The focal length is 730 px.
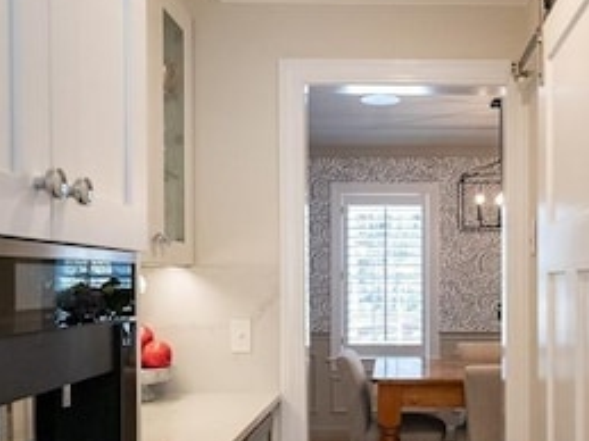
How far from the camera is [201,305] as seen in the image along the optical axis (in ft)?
9.53

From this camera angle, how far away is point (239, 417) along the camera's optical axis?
90.4 inches

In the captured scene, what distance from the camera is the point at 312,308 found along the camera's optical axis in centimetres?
635

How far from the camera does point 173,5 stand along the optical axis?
2666mm

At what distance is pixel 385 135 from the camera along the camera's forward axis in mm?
5894

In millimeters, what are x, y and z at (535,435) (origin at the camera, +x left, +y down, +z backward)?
(-803, 718, -2290)

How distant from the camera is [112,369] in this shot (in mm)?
1258

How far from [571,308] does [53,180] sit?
1.13 m

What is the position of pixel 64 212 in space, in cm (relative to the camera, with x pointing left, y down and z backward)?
(31, -1, -108)

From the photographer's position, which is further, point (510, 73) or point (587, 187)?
point (510, 73)

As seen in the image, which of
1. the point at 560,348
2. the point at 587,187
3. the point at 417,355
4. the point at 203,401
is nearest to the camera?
the point at 587,187

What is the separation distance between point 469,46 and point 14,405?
2.27 metres

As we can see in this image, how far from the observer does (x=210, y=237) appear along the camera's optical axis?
2912 mm

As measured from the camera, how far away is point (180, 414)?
2398mm

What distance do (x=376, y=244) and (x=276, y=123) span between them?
3.60 meters

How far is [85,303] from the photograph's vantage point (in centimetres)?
117

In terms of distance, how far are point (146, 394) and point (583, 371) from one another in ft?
5.84

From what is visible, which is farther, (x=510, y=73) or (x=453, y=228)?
(x=453, y=228)

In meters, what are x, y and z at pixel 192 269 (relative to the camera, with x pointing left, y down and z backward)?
(0.38, 0.20, -2.93)

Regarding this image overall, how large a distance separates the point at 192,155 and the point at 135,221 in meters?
1.55

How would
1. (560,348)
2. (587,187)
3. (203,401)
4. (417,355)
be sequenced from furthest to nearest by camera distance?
(417,355), (203,401), (560,348), (587,187)

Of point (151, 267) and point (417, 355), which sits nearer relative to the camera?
point (151, 267)

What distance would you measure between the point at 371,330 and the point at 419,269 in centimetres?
68
